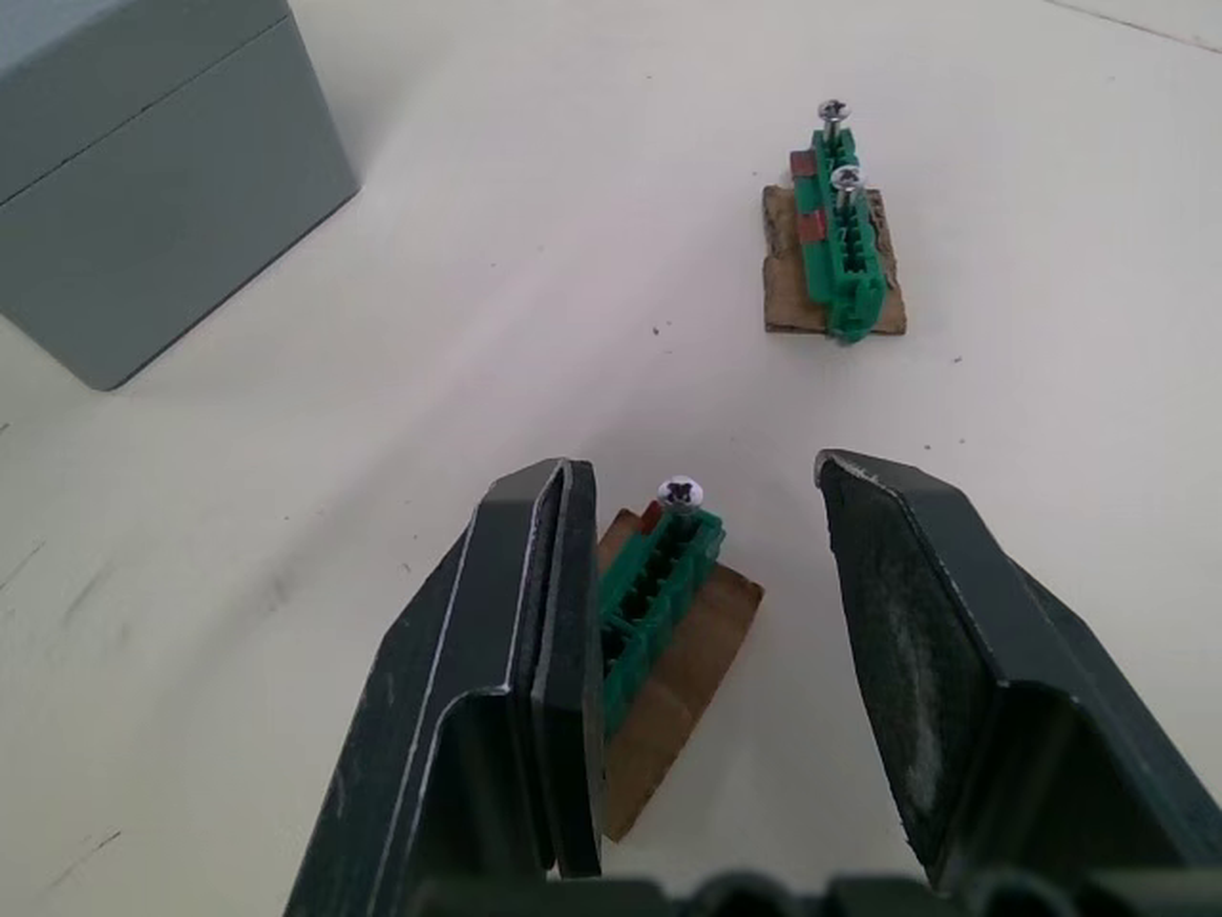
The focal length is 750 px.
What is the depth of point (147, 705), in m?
0.107
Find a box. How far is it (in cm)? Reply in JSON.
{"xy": [172, 153], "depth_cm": 13.0}
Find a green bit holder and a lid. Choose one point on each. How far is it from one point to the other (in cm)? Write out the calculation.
Green bit holder: pixel (846, 281), depth ≈ 12.6 cm
Lid: pixel (86, 65), depth ≈ 11.3 cm
Difference across the image ≈ 12.4 cm
Depth difference = 12.6 - 11.3 = 1.3 cm
Total distance = √(difference across the image² + depth difference²) = √(12.4² + 1.3²) = 12.5 cm
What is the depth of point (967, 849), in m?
0.065
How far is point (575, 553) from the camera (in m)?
0.076
